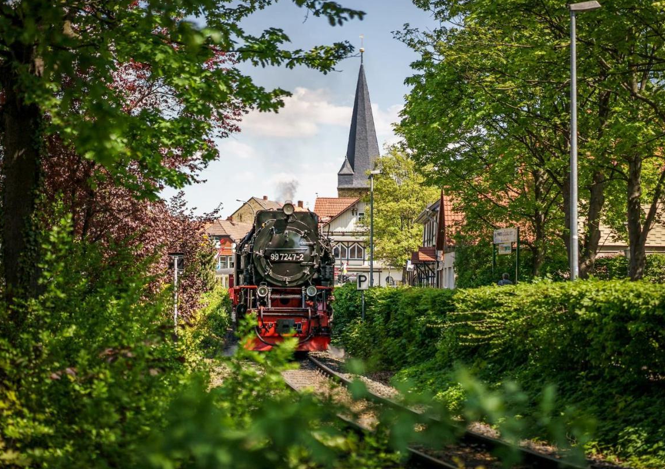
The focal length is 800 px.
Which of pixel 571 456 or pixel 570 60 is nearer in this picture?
pixel 571 456

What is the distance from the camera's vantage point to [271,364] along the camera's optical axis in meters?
4.51

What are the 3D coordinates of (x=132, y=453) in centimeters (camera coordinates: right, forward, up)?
(-96, 388, -105)

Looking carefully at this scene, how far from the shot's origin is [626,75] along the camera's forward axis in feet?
60.2

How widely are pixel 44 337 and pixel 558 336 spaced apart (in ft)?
27.3

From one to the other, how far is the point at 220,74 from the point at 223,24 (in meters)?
0.69

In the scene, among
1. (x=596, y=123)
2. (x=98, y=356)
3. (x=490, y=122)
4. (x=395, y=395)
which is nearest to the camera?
(x=395, y=395)

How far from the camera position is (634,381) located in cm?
1044

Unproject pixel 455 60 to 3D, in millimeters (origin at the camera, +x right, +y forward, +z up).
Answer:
(3472, 22532, 4900)

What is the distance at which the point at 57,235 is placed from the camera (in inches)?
284

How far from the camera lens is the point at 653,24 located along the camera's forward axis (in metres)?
17.8

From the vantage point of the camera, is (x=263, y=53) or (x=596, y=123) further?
(x=596, y=123)

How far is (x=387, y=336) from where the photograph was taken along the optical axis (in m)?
21.9

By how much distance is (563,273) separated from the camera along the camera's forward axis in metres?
31.3

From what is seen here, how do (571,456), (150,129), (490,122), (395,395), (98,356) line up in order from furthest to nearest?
1. (490,122)
2. (150,129)
3. (98,356)
4. (395,395)
5. (571,456)

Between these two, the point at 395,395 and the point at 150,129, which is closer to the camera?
the point at 395,395

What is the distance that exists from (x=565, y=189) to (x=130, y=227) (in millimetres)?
14011

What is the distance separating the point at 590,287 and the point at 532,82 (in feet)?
34.5

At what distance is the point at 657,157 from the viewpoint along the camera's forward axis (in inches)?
860

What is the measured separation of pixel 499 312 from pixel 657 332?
14.3 ft

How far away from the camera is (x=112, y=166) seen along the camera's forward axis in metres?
6.31

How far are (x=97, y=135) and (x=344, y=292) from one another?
84.4ft

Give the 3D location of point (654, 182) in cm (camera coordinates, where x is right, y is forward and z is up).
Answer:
(1102, 2732, 178)
